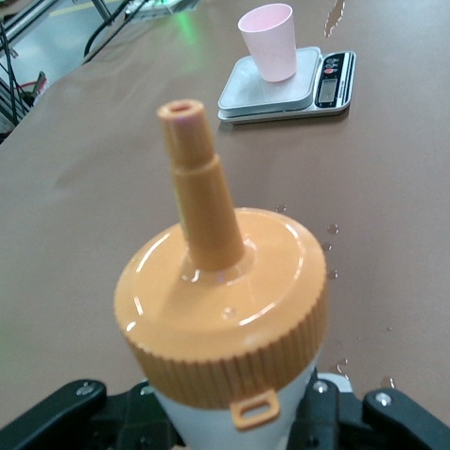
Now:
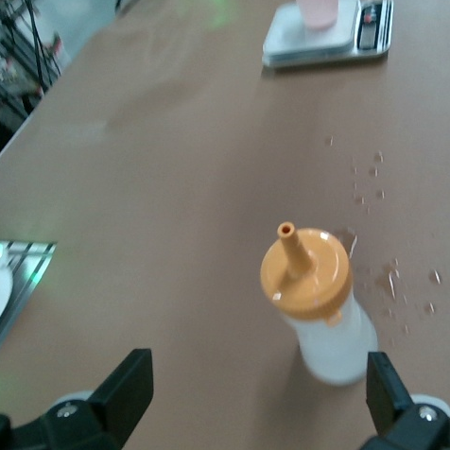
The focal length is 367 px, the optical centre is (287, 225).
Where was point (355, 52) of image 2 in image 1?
[314, 108]
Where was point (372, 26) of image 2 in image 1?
[333, 80]
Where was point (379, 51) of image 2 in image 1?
[338, 107]
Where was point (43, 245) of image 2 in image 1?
out of view
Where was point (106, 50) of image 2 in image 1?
[67, 98]
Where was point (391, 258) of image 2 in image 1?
[341, 357]
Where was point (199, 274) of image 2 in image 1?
[128, 369]
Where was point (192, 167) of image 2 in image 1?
[136, 235]
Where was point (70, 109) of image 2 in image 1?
[21, 162]
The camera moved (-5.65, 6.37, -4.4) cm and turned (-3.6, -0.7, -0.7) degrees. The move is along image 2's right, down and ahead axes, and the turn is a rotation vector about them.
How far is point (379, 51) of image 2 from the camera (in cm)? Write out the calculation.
Same point in image 1: (338, 107)
Lens distortion: small
Corrected for the turn = (338, 107) rotated by (3.6, 0.7, 0.7) degrees = (345, 81)
Parallax in x = 345 - 379 = -34 px
Pixels from centre = 345 - 287 = 58 px
Depth = (focal length * move right - pixels from centre * move ahead) / parallax = (367 * (-5.65) - 58 * (-4.4)) / (-34) = (-2073.55 - (-255.2)) / (-34) = -1818.35 / (-34) = 53.5 cm
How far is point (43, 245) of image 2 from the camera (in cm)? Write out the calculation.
Same point in image 1: out of view, so can't triangulate
Depth ~ 51.8 cm
